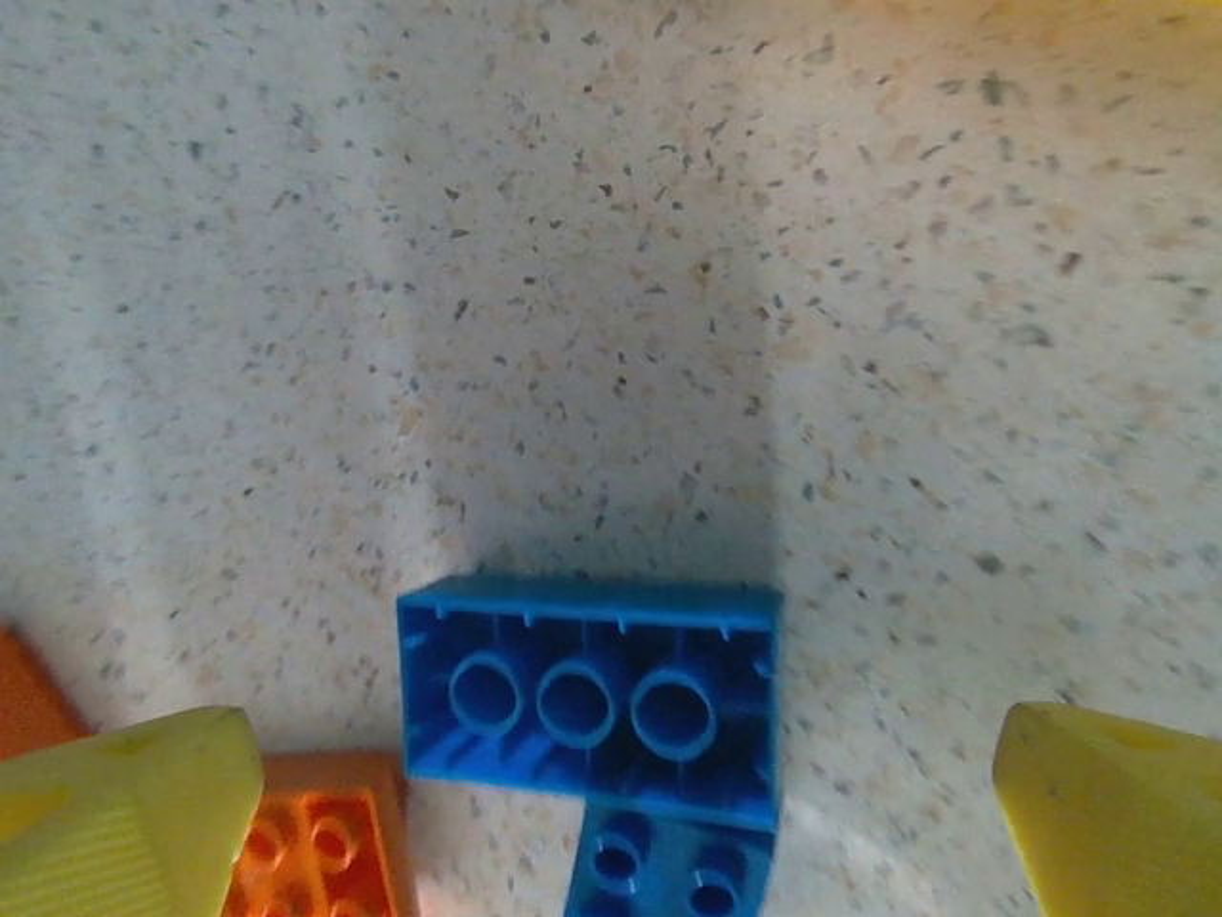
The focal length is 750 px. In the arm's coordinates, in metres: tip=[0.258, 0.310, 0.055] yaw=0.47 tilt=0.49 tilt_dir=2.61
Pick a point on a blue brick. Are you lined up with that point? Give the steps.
Blue brick: at (590, 698)
Spot straight below the gripper: (666, 683)
Error right in the image ≈ -0.014 m
Error up in the image ≈ -0.005 m
Image right, in the arm's axes = (cos(yaw), sin(yaw)) = (cos(0.47), sin(0.47)) = (0.892, 0.453)
Image up, in the arm's axes = (-sin(yaw), cos(yaw)) = (-0.453, 0.892)
Move = error right · image right + error up · image up = -0.014 · (0.892, 0.453) + (-0.005) · (-0.453, 0.892) = (-0.010, -0.011) m
Goal = tip + move = (0.258, 0.310) + (-0.010, -0.011) = (0.248, 0.299) m
Length of the move = √((-0.010)² + (-0.011)²) = 0.015 m
Lined up (within 0.02 m)? 0.015 < 0.02, so yes
